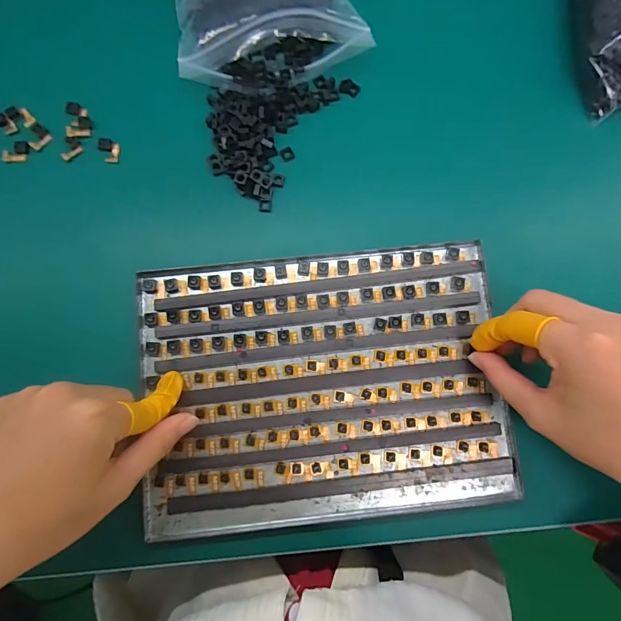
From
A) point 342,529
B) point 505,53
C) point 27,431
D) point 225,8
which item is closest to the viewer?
point 27,431

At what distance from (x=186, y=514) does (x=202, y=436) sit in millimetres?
51

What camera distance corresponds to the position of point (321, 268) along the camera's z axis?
0.284m

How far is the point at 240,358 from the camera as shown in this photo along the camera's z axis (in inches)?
10.83

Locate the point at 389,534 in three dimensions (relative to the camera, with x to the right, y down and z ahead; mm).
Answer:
(53, 151, 257)

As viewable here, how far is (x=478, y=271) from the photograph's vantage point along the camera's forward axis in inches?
11.19

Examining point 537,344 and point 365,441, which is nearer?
point 537,344

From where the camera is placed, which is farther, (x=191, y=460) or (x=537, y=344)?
(x=191, y=460)

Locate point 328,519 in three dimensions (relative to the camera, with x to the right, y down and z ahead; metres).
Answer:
(0.012, 0.140, 0.257)

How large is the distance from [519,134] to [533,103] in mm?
27

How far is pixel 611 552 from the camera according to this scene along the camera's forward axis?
0.229 metres

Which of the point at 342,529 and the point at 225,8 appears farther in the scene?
the point at 225,8

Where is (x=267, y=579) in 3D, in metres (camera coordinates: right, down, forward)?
(-0.031, 0.195, 0.278)

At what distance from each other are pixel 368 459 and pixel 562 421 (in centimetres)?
12.0

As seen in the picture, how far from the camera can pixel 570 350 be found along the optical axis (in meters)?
0.191

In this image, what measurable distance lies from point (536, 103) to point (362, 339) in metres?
0.278

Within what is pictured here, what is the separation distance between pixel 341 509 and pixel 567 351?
0.557 ft

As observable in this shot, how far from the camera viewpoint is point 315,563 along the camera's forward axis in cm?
27.6

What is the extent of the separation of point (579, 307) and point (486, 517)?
153 mm

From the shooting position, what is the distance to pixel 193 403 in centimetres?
27.2

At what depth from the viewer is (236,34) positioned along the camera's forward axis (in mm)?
275

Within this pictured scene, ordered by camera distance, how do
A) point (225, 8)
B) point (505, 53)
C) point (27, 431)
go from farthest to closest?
point (505, 53) > point (225, 8) > point (27, 431)

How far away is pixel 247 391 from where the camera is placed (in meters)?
0.272
